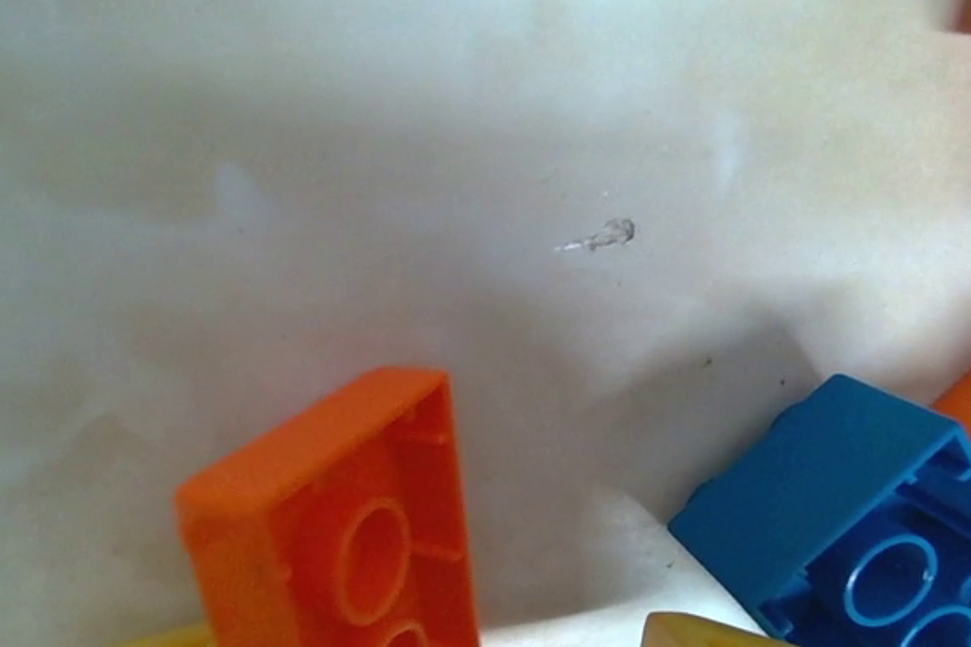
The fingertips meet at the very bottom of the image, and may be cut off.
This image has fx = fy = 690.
From the wrist camera view, how far is the blue brick near (866,545) from the fingertips in inches?
About 2.1in
Relative to the gripper, how far over to the left or right is the orange-red brick near (345,578) in inches?
Left 0.4in
